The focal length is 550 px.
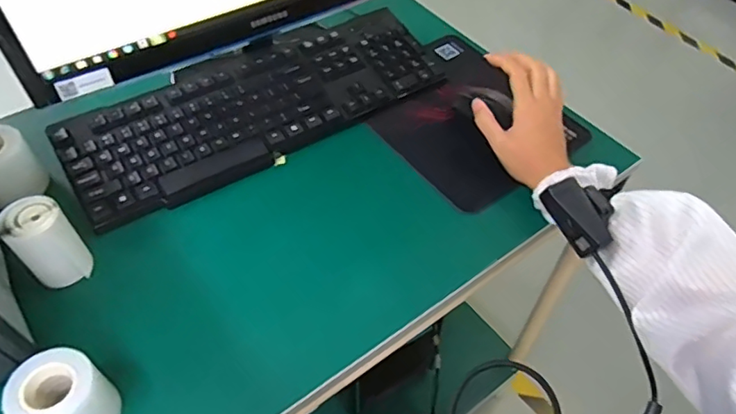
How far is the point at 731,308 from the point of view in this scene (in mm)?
375

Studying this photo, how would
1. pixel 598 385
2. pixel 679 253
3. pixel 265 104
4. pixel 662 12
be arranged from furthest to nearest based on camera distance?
pixel 662 12 > pixel 598 385 > pixel 265 104 > pixel 679 253

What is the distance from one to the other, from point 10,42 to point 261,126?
238 mm

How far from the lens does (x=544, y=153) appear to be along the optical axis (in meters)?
0.556

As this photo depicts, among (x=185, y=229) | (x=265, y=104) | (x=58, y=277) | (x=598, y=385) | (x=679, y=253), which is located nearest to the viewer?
(x=679, y=253)

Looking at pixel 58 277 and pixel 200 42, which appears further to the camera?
pixel 200 42

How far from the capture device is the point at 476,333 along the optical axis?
1.056m

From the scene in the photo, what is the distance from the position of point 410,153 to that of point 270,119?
0.162 meters

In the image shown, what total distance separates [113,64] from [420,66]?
34.1 cm

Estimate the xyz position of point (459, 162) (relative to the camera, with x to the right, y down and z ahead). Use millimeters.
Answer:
(100, -48, 601)

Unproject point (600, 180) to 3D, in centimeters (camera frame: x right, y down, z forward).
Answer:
(22.0, -2.5, 51.4)

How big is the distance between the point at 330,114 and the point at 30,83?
29.4cm

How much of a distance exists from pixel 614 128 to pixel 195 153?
1.850 metres

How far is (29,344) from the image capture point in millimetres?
450

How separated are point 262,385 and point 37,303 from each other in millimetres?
215

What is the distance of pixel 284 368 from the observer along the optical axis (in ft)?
1.817

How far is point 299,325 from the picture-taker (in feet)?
1.890

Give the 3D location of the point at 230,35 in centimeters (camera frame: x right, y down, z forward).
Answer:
(-15.3, -19.1, 62.7)

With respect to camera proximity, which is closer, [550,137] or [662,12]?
[550,137]

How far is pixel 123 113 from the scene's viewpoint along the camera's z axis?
613mm

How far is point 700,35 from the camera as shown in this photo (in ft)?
6.737

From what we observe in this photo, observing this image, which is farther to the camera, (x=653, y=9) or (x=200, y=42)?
(x=653, y=9)

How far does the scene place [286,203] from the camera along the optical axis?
0.613 meters
